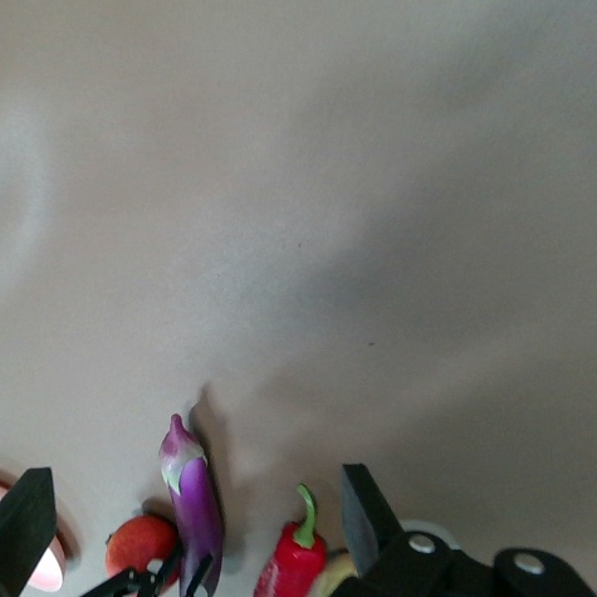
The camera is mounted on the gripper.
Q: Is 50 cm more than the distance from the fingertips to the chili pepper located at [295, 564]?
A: Yes
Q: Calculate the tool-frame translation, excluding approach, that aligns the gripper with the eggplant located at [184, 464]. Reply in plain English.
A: The gripper should go 2.6 cm left and 11.1 cm down.
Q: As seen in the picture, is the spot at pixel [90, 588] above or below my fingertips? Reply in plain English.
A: The spot at pixel [90, 588] appears below the fingertips in the picture.
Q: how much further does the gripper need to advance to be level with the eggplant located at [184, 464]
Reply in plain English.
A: About 23.9 cm.
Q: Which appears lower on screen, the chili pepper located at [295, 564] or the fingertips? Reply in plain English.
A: The chili pepper located at [295, 564] is lower in the image.
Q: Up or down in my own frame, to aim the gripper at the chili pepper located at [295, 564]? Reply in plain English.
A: Go down.
